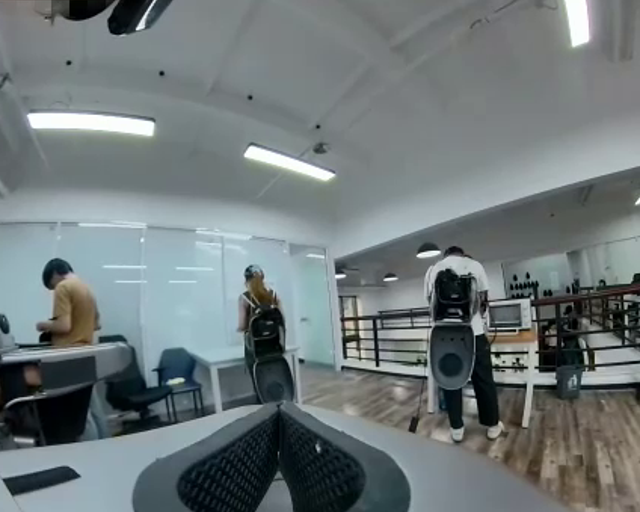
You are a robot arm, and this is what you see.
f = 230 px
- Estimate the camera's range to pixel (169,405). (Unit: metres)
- Close to 1.95 m.
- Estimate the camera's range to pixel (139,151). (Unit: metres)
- Close to 2.60 m.
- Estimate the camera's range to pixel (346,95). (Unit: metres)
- Close to 2.88 m.
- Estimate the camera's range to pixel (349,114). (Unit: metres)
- Close to 3.18 m.
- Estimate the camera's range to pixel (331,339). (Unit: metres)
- Close to 4.18 m.
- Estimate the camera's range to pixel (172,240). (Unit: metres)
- Close to 2.69 m.
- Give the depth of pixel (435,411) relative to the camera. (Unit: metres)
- Roughly 1.91 m from the viewpoint.
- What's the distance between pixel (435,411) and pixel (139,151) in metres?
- I get 4.94 m.
